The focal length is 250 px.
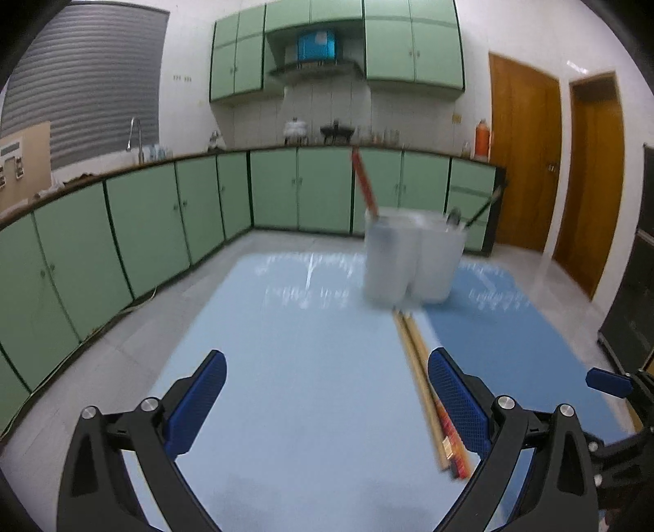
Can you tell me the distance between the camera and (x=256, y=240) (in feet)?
6.667

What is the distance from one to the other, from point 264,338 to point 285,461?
0.521 feet

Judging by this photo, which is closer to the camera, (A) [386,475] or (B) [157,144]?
(A) [386,475]

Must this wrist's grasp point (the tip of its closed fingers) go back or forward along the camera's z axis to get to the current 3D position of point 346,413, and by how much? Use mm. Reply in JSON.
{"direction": "forward", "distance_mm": 77}

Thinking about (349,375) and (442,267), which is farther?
(442,267)

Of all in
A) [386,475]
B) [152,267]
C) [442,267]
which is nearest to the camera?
[386,475]

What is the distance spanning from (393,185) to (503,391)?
1772 mm

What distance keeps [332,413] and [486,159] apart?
6.904ft

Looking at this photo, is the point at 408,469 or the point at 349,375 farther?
the point at 349,375

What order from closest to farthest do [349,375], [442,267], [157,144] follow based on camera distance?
[349,375]
[442,267]
[157,144]

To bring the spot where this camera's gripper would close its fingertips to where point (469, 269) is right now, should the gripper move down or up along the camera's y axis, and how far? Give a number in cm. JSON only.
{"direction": "up", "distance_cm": 5.4}

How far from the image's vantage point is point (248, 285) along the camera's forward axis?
40.1cm

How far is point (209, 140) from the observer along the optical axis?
2.042 m

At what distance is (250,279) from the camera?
42.2 cm

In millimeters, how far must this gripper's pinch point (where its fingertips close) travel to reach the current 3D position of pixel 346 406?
121

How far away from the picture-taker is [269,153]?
1887mm

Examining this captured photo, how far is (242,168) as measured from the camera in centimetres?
191.7

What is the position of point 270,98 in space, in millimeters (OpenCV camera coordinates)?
(-589, -1864, 2054)

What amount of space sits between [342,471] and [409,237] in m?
0.277

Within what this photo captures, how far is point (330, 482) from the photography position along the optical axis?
0.147 metres

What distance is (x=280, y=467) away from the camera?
0.156 meters

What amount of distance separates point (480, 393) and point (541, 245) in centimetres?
300.1

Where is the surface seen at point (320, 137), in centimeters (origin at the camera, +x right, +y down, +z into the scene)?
(-6.6, -138.5, 218.8)

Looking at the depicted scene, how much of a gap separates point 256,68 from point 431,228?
7.735 feet

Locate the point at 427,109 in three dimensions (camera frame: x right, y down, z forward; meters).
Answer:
(0.920, -1.543, 1.782)

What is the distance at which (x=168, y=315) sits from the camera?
111.8cm

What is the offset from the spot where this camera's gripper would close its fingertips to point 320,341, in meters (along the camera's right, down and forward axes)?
(-0.008, 0.041, 0.163)
